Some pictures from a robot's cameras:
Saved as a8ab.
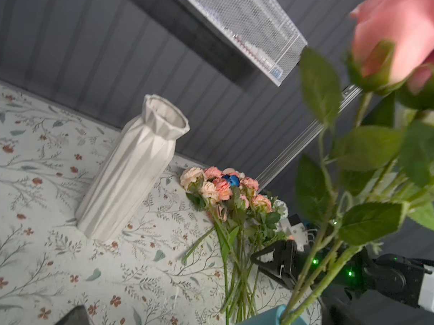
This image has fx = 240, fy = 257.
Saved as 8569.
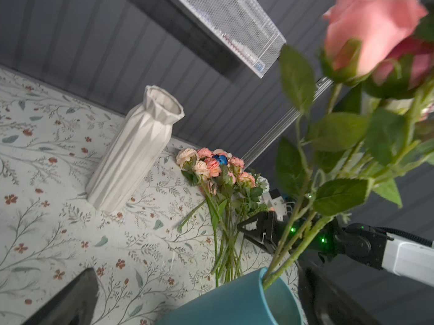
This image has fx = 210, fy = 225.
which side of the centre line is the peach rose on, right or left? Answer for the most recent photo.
right

